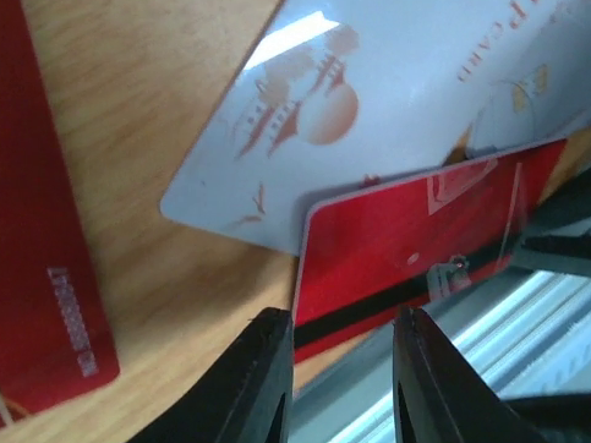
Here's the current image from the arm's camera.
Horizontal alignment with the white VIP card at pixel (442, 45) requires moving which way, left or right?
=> right
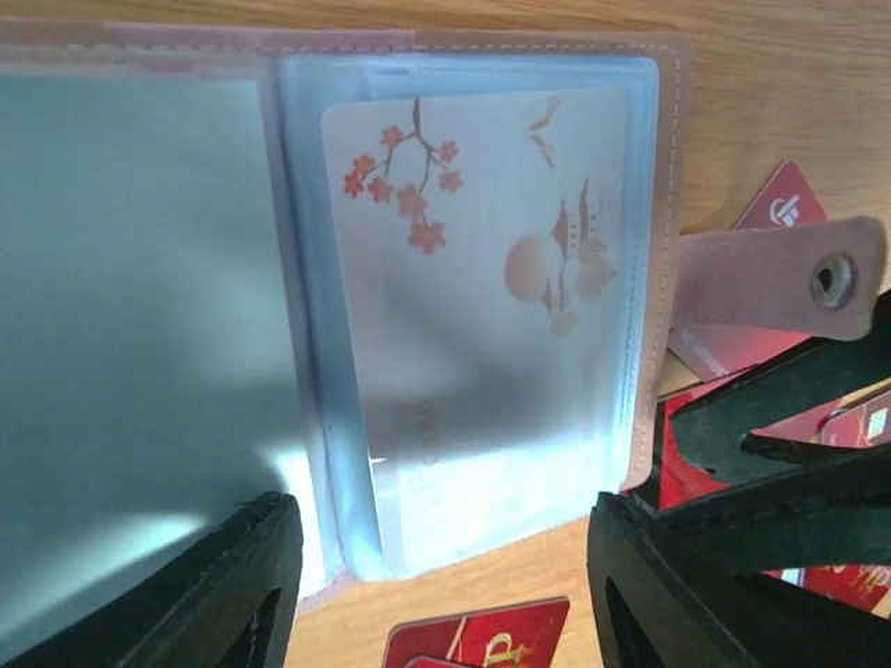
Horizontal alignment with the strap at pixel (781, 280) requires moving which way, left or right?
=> right
